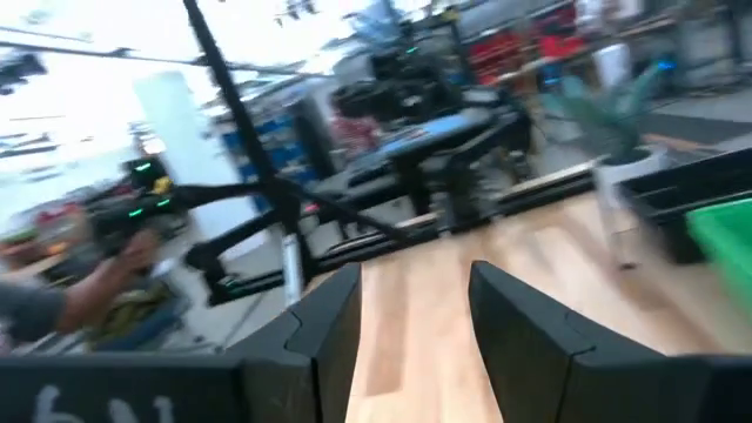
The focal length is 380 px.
**Align with the green basket located at <719, 222>: left or right?**
Right.

**Would the hand remain short of the green basket located at <719, 222> following a 0.6 meters forward move along its axis?**
Nope.

